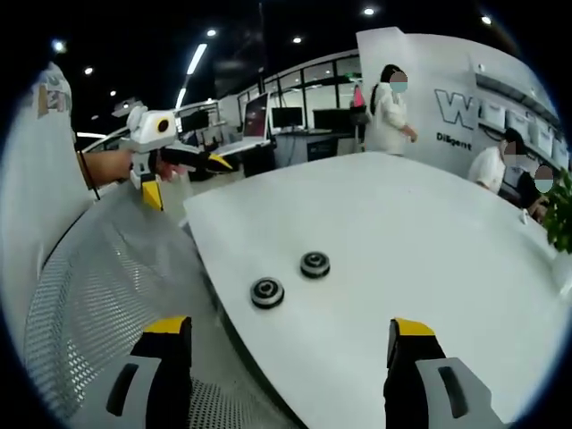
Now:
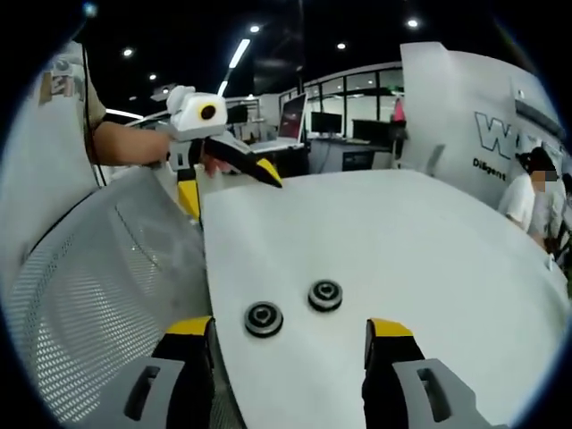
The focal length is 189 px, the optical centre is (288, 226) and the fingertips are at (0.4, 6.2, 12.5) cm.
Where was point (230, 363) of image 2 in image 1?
[246, 336]
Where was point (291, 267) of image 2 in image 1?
[280, 247]
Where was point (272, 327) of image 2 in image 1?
[276, 297]
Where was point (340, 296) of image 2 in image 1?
[327, 263]
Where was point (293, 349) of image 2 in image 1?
[297, 316]
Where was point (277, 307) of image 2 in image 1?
[277, 280]
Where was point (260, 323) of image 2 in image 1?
[265, 296]
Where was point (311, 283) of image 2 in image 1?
[301, 256]
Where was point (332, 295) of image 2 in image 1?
[321, 263]
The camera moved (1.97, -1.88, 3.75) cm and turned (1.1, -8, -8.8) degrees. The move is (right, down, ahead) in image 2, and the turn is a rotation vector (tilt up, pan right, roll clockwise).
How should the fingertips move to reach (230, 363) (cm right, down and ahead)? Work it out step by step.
Match in image 1: (246, 336)
Lens distortion: too large to triangulate
Depth ≈ 15.4 cm
Right of the camera ≈ -6.1 cm
Down from the camera ≈ 14.3 cm
Offset = (right, down, depth) - fingertips = (-6.1, 14.3, 15.4) - (0.4, 6.2, 12.5) = (-6.5, 8.1, 2.9) cm
Would the fingertips close on that exact spot? no
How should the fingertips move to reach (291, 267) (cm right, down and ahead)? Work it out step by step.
Match in image 1: (280, 247)
Lens distortion: small
Corrected for the turn = (280, 247) rotated by (-1.1, 8, 8.8) degrees = (303, 251)
Disparity in y = 251 - 267 = -16 px
Pixels from centre = 251 - 226 = 25 px
Depth = (focal length * move down - pixels from centre * move ahead) / disparity = (189 * (-1.88) - 25 * 3.75) / (-16) = (-355.32 - 93.75) / (-16) = -449.07 / (-16) = 28.1 cm
Right of the camera = (x - centre x) * depth / focal length = (291 - 288) * 28.1 / 189 = 0.4 cm
Down from the camera = (y - centre y) * depth / focal length = (267 - 226) * 28.1 / 189 = 6.1 cm
Offset = (right, down, depth) - fingertips = (0.4, 6.1, 28.1) - (0.4, 6.2, 12.5) = (0.0, -0.1, 15.6) cm
Would the fingertips close on that exact spot? no
